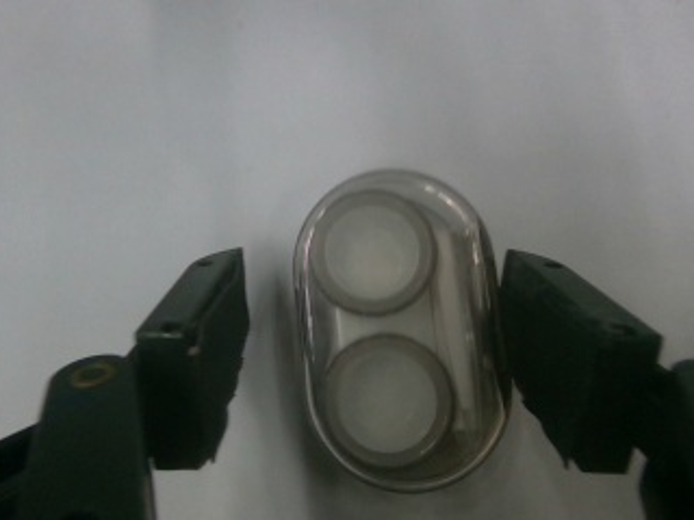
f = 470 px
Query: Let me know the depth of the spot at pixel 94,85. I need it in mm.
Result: 123 mm
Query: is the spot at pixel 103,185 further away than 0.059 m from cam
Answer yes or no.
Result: Yes
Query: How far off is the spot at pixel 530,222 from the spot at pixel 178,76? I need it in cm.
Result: 9.7 cm
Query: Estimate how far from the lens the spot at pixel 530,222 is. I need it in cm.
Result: 11.6 cm
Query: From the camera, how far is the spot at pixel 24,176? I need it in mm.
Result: 119 mm
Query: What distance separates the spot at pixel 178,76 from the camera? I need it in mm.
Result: 123 mm
